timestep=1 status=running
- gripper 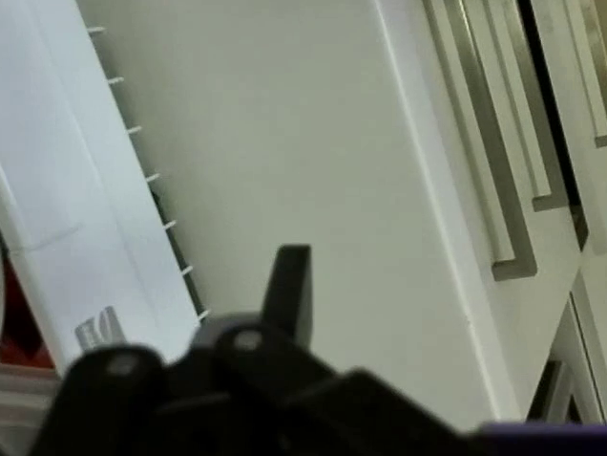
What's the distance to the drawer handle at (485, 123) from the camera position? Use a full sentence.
The drawer handle at (485, 123) appears at a camera distance of 49.9 centimeters.
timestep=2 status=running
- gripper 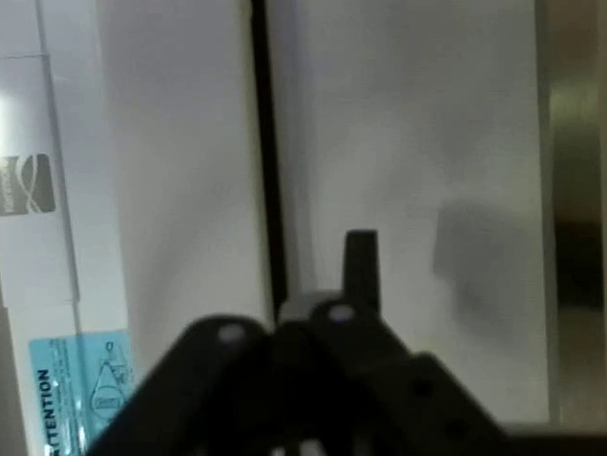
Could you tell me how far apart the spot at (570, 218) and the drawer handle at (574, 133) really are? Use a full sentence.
In the real scene, the spot at (570, 218) and the drawer handle at (574, 133) are separated by 2.1 centimeters, point to point.
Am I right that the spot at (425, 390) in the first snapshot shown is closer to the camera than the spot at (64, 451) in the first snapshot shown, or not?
Nope.
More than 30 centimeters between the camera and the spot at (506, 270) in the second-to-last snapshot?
Yep.
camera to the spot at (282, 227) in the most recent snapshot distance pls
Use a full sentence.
The distance from the camera to the spot at (282, 227) in the most recent snapshot is 18.3 centimeters.
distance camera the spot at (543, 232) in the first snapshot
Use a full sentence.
The spot at (543, 232) in the first snapshot appears at a camera distance of 67.1 centimeters.
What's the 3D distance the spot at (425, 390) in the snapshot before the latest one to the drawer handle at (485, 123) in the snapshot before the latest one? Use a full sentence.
distance from the spot at (425, 390) in the snapshot before the latest one to the drawer handle at (485, 123) in the snapshot before the latest one is roughly 19.4 centimeters
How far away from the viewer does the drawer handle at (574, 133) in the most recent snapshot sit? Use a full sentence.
The camera is separated from the drawer handle at (574, 133) in the most recent snapshot by 16.4 centimeters.
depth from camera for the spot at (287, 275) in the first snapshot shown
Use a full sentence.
From where the picture was taken, the spot at (287, 275) in the first snapshot shown is about 14.1 centimeters away.
